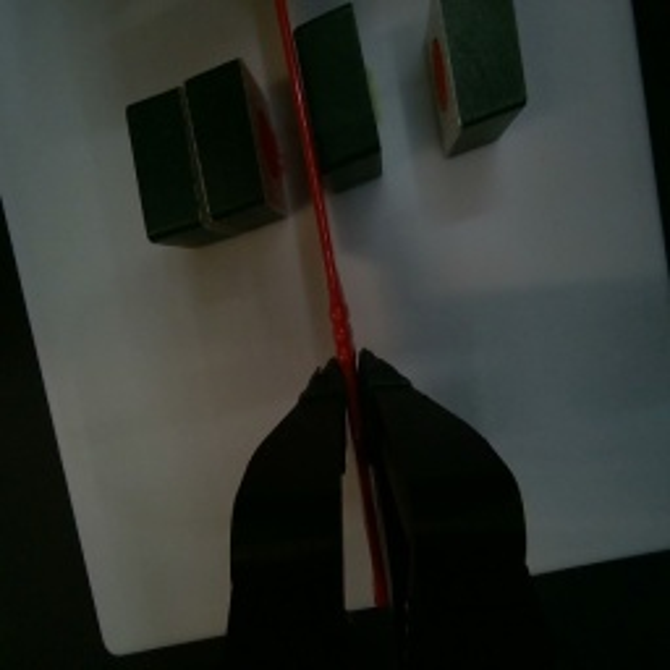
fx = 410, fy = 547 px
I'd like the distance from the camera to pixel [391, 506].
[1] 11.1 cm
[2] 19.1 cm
1
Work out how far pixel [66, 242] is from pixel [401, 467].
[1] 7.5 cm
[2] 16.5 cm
2
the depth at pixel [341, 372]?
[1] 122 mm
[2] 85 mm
1
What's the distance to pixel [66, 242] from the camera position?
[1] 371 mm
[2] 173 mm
2
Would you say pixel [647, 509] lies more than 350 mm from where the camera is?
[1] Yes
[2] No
2
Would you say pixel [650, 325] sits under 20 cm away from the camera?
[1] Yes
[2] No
1
